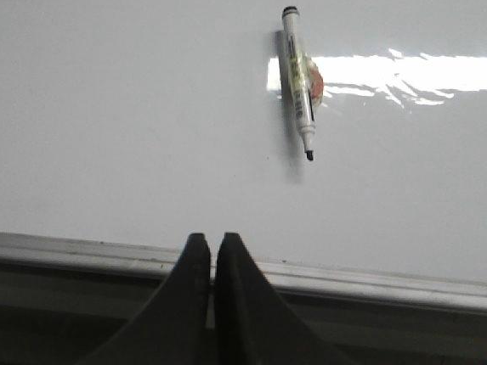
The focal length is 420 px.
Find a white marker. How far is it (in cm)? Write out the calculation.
Location: (298, 75)
Endpoints: (290, 84), (310, 81)
Span in pixels = sqrt((310 - 290)**2 + (84 - 81)**2) = 20 px
Real span ~ 1.6 cm
Depth = focal length * real span / span in pixels = 420 * 1.6 / 20 = 33.6 cm
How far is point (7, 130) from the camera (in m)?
0.35
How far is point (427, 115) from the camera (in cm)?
35.5
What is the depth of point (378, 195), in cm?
33.2
